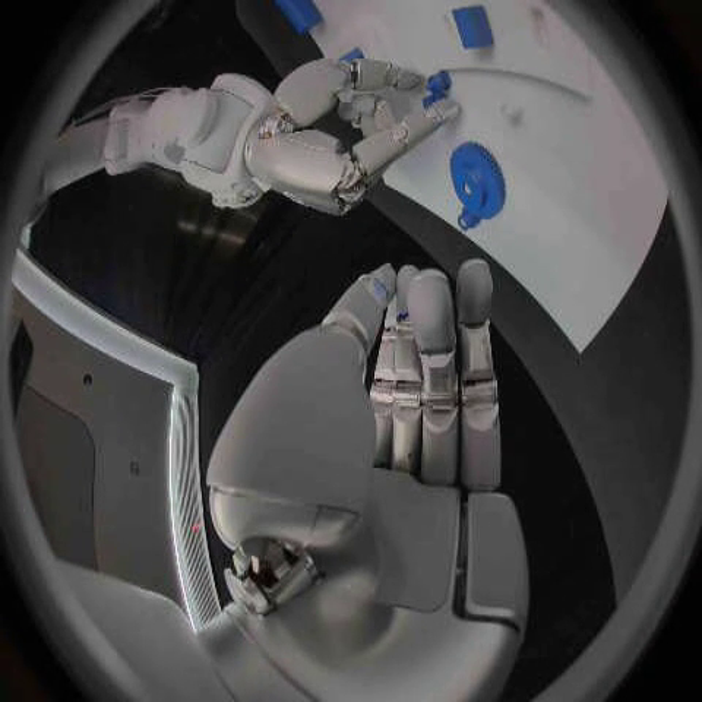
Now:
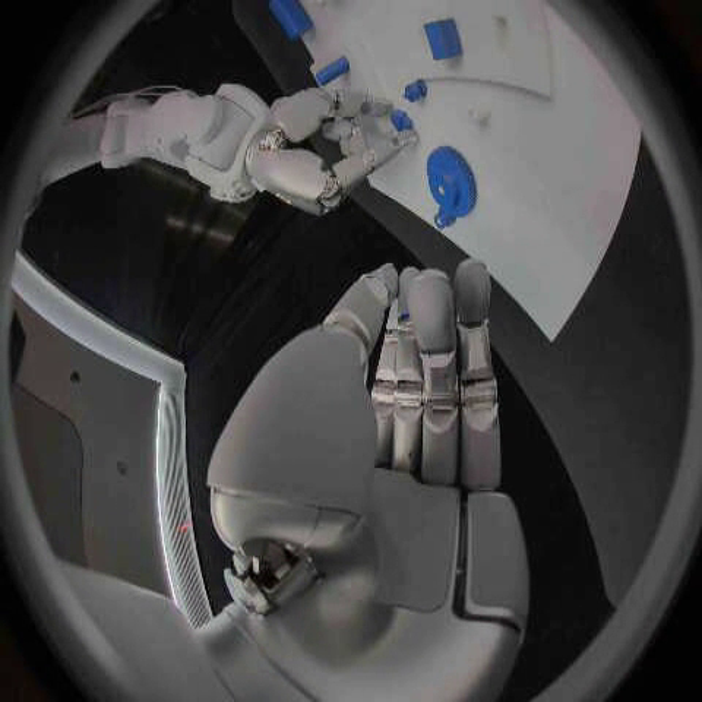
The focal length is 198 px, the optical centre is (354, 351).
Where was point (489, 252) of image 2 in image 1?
[516, 257]
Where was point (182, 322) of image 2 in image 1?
[194, 323]
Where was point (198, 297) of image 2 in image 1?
[210, 299]
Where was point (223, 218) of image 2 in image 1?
[233, 221]
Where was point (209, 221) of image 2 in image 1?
[220, 224]
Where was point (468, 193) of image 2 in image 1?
[496, 194]
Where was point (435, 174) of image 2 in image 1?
[459, 172]
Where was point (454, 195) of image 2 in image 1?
[480, 195]
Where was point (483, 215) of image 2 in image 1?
[511, 218]
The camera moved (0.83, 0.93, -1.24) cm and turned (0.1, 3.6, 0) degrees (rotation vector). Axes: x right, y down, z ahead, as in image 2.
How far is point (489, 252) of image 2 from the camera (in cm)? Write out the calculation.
Match in image 1: (516, 257)
Lens distortion: too large to triangulate
Estimated depth ~ 16.0 cm
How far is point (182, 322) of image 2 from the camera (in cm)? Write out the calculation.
Match in image 1: (194, 323)
Lens distortion: too large to triangulate
Estimated depth ~ 126.6 cm
